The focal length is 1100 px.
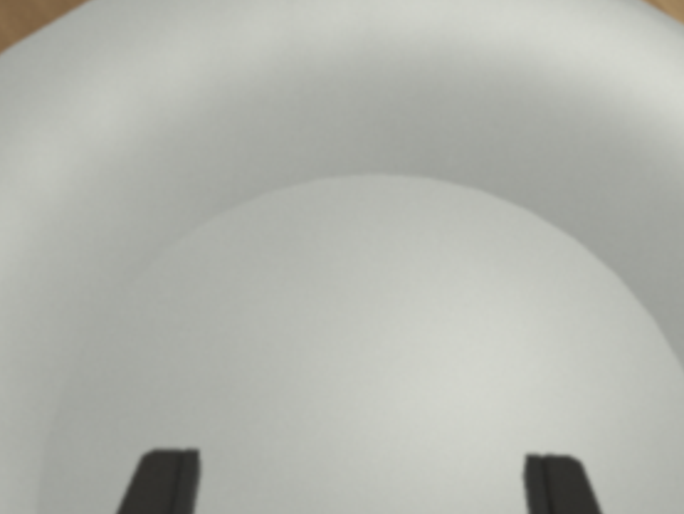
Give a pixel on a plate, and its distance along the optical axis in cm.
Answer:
(366, 408), 20.2 cm

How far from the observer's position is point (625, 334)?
8.13 inches

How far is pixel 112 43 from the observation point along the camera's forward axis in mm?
209

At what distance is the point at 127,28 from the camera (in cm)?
20.9

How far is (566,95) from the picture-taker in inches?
8.34

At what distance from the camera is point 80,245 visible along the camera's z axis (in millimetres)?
205

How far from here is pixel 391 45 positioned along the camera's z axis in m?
0.213
